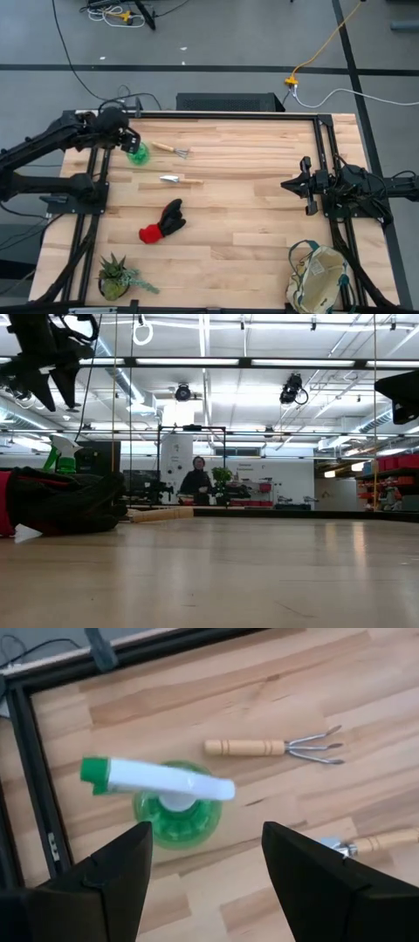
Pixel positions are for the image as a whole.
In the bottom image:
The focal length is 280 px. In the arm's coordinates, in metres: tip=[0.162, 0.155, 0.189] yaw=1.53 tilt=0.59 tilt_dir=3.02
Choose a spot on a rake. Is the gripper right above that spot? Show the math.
Rake: pixel (273, 747)
Spot straight below the gripper: (185, 848)
Error right in the picture ≈ 0.102 m
Error up in the picture ≈ 0.111 m
Picture right, in the arm's axes = (cos(yaw), sin(yaw)) = (cos(1.53), sin(1.53)) = (0.041, 0.999)
Picture up, in the arm's axes = (-sin(yaw), cos(yaw)) = (-0.999, 0.041)
Move = error right * picture right + error up * picture up = 0.102 * (0.041, 0.999) + 0.111 * (-0.999, 0.041) = (-0.107, 0.106) m
Target = tip + move = (0.162, 0.155) + (-0.107, 0.106) = (0.055, 0.261) m
Distance to move = sqrt((-0.107)^2 + 0.106^2) = 0.151 m
Lined up (within 0.02 m)? 0.151 >= 0.02, so no
